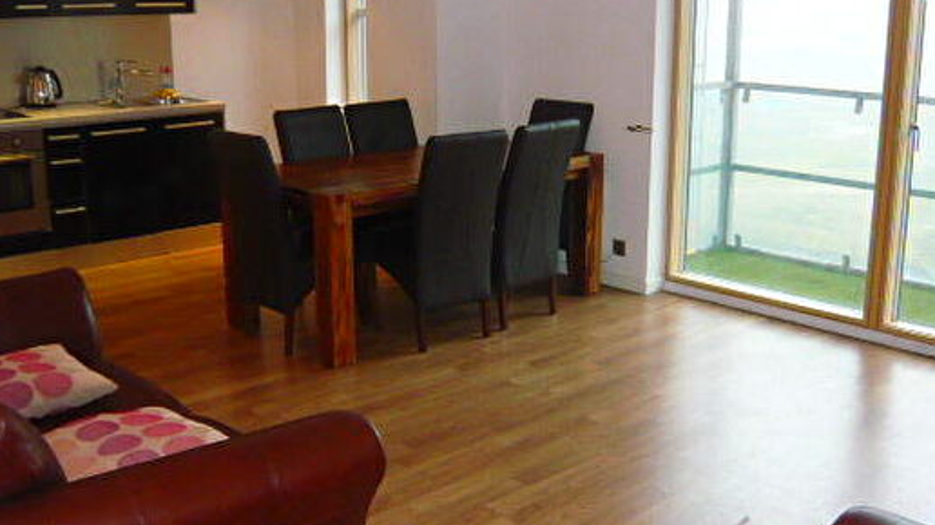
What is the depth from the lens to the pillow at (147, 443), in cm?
261.7
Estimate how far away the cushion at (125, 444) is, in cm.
261.7
